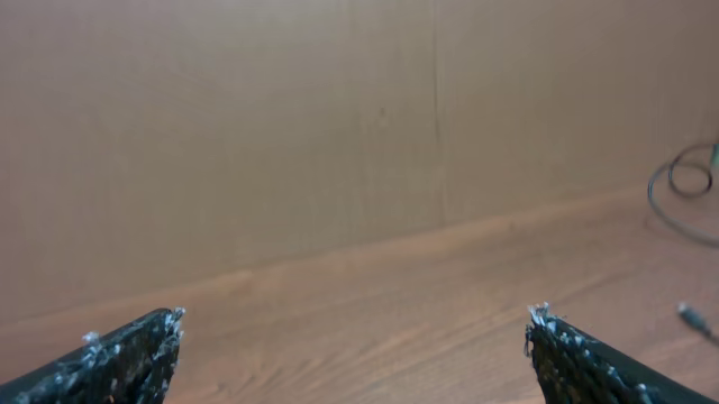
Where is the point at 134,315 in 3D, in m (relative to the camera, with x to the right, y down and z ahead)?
(-0.342, 0.171, 0.546)

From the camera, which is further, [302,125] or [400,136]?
[400,136]

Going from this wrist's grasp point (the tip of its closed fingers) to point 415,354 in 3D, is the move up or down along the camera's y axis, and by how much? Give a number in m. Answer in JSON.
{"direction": "down", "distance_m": 0.138}

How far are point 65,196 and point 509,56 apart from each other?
75.8cm

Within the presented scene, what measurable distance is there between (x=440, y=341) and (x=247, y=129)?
1.374ft

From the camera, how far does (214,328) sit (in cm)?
49.8

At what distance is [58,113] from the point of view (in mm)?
512

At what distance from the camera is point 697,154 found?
81.3cm

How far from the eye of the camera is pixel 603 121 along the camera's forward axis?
0.729 m

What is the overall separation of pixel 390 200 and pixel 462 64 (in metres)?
0.267

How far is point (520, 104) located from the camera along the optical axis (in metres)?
0.676

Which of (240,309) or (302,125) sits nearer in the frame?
(240,309)

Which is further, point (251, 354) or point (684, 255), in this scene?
point (684, 255)

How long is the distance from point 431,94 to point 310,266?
363 millimetres

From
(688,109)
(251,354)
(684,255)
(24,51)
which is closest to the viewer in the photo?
(251,354)

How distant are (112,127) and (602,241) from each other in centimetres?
77.7

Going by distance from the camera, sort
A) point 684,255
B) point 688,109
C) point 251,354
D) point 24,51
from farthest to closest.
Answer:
point 688,109
point 684,255
point 24,51
point 251,354

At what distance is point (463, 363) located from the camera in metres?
0.392

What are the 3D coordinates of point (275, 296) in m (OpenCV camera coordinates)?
(-0.128, 0.142, 0.550)

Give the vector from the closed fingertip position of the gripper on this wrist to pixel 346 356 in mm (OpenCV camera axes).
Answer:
(-16, 144, 325)

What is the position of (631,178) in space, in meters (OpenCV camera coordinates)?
(0.593, -0.053, 0.789)

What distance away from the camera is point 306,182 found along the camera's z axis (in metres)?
0.625

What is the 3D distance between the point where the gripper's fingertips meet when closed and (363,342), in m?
0.369

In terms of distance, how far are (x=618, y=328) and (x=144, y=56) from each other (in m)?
0.705

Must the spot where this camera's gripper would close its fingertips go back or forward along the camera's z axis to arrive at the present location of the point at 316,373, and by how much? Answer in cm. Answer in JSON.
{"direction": "forward", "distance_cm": 30.7}

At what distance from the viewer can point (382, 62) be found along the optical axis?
1.953 feet

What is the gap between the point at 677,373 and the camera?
349 mm
